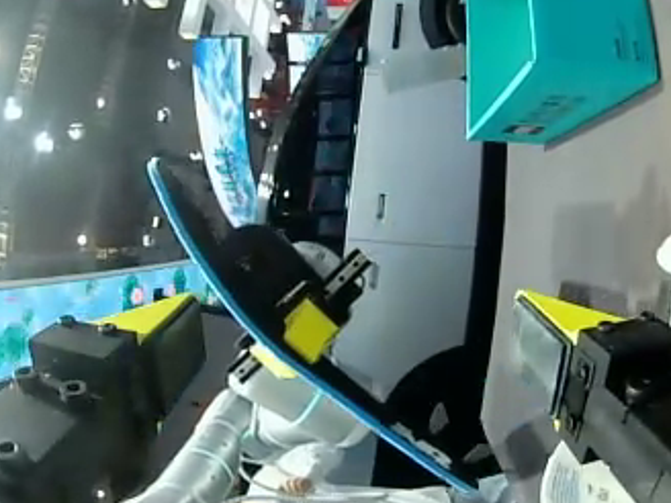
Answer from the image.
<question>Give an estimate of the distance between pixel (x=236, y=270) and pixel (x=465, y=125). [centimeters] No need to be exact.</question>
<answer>Just about 251 centimeters.</answer>
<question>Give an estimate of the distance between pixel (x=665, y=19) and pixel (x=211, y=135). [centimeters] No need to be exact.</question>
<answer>Just about 732 centimeters.</answer>
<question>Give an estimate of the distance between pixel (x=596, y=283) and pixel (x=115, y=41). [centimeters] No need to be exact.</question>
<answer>Just about 697 centimeters.</answer>
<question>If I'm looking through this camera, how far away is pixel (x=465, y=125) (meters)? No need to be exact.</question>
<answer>It's about 2.54 meters away.</answer>
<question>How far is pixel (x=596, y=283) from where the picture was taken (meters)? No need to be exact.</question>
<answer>The camera is 0.47 meters from pixel (x=596, y=283).</answer>
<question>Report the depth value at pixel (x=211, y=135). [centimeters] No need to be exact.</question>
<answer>Looks like 697 centimeters.</answer>
